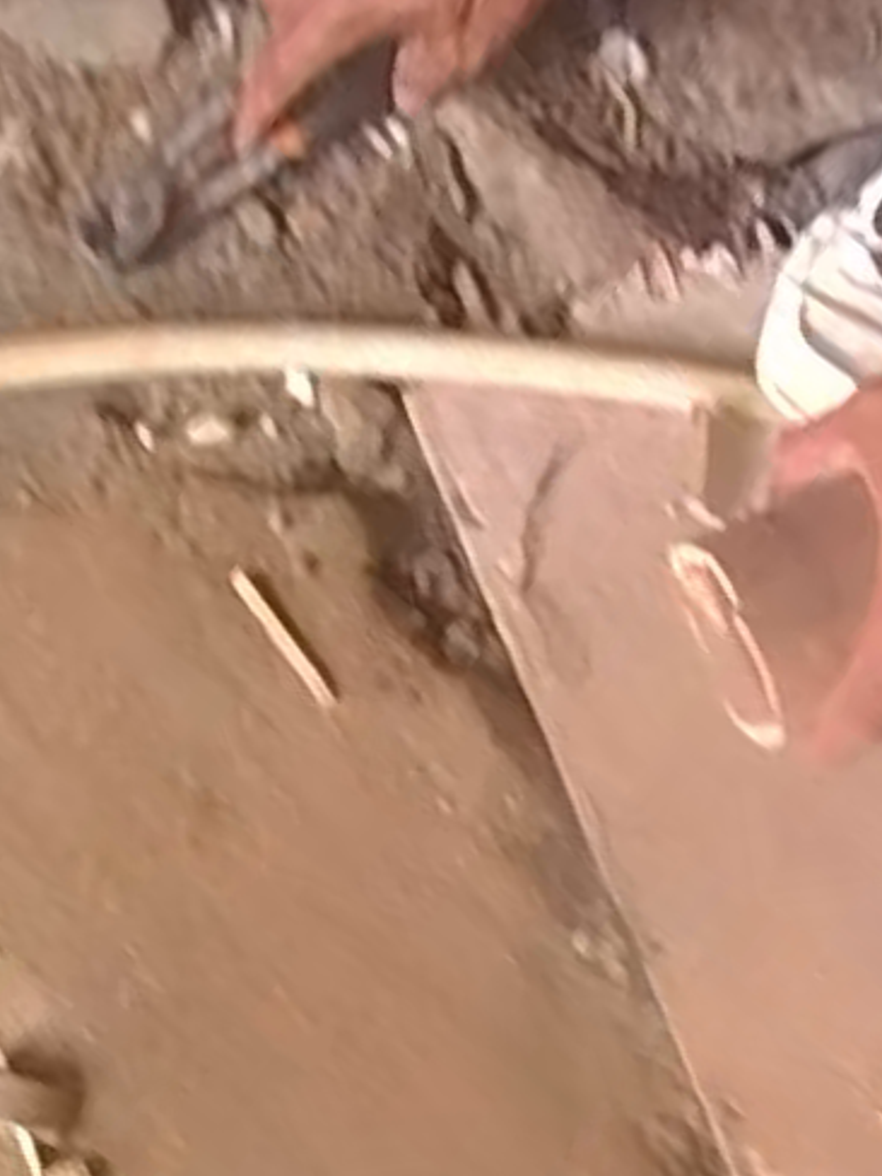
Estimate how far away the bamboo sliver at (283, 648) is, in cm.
61.5
